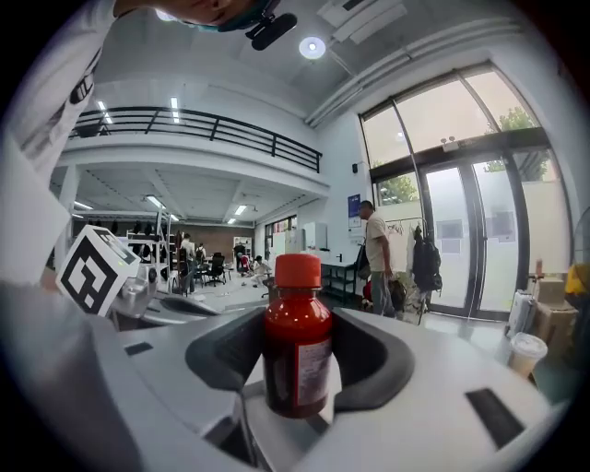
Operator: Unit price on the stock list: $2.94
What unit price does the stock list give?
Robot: The stock list gives a unit price of $2.94.
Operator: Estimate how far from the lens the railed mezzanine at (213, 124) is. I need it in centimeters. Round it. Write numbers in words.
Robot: two hundred six centimetres
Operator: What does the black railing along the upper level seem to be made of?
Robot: The railing seems to be made of metal.
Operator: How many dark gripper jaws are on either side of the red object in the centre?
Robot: There are two dark gripper jaws.
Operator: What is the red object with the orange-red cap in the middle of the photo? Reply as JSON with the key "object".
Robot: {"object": "bottle"}
